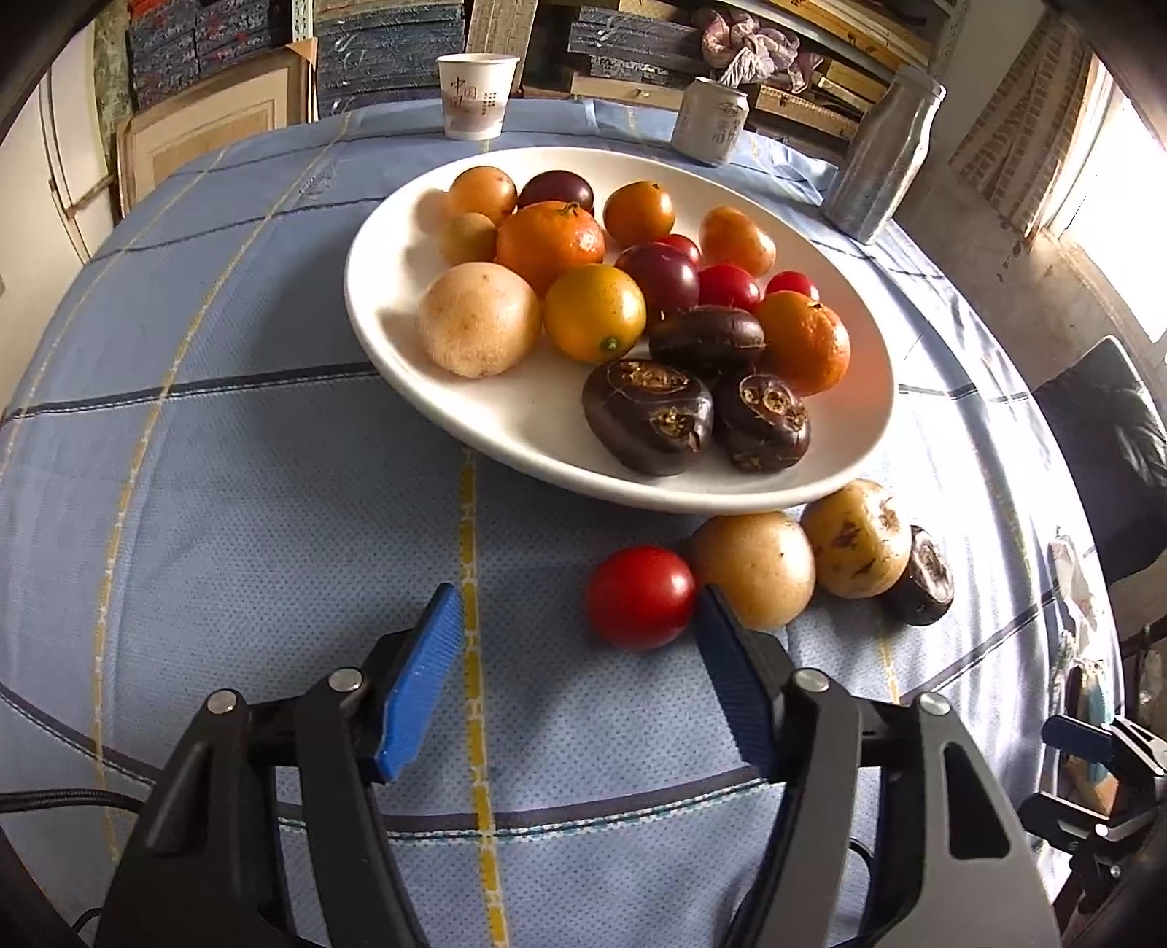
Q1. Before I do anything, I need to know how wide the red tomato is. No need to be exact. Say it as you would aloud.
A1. Three centimetres.

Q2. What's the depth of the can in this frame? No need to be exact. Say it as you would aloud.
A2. Thirty-one centimetres.

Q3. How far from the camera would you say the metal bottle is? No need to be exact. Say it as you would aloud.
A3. Twenty-seven centimetres.

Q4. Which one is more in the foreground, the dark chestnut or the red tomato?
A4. The red tomato.

